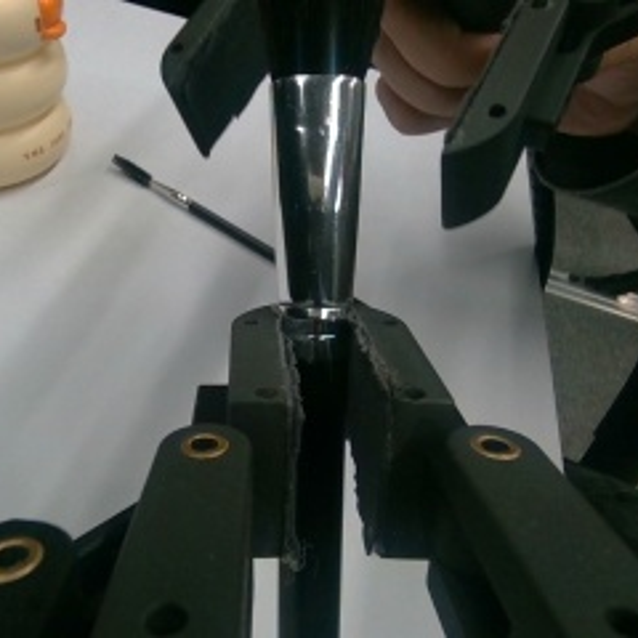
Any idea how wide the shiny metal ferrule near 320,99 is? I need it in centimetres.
1.2 cm or so.
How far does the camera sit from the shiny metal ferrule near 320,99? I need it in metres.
The shiny metal ferrule near 320,99 sits about 0.086 m away.
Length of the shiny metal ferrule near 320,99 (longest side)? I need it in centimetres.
It's 3.5 cm long.
